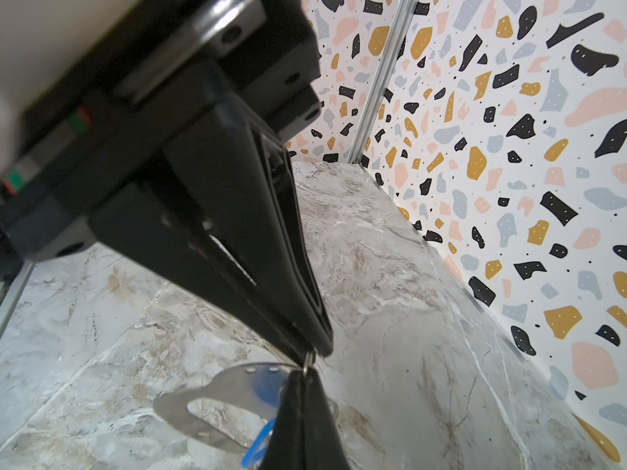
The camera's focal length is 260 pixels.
(1) Could you figure out which of pixel column 32, row 387 and pixel column 406, row 175 is farther away?
Solution: pixel column 406, row 175
(2) Could you figure out which of pixel column 581, row 203 and pixel column 484, row 127 is farther away?
Solution: pixel column 484, row 127
(3) Could you figure out which of pixel column 368, row 229 and pixel column 206, row 138 is farther away?
Solution: pixel column 368, row 229
(4) Please report the distance between the lens and pixel column 419, row 393.
Solution: 37.0 cm
(5) Measure the straight-line distance from pixel column 206, row 138 to pixel column 419, row 393.
Solution: 41.9 cm
(6) Not the pixel distance, the real one: how far is pixel column 32, row 387 from pixel column 484, row 127?
Solution: 76.9 cm
(7) Tell me how far it is between pixel column 368, row 229 and pixel column 581, row 203.
Solution: 34.5 cm
